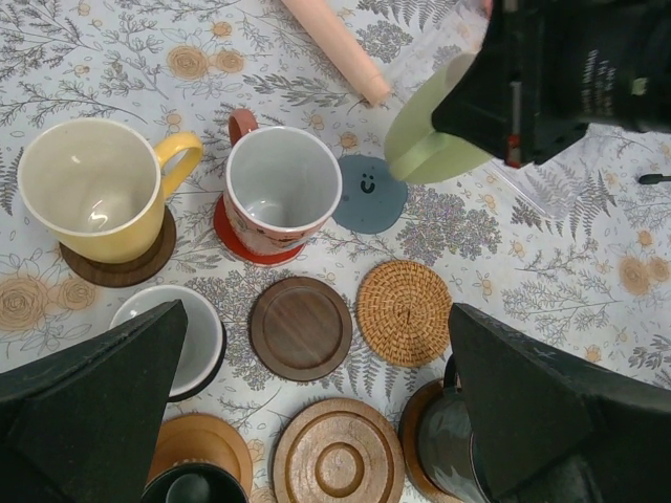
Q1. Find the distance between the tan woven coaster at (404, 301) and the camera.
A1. 41.9 cm, roughly.

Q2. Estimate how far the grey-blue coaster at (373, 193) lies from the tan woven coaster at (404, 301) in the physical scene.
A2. About 11.2 cm.

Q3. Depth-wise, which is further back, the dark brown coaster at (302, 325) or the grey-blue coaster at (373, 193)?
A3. The farther one is the grey-blue coaster.

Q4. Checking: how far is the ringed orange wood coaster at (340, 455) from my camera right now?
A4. Around 36.5 cm.

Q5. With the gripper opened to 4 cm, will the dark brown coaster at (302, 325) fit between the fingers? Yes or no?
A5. no

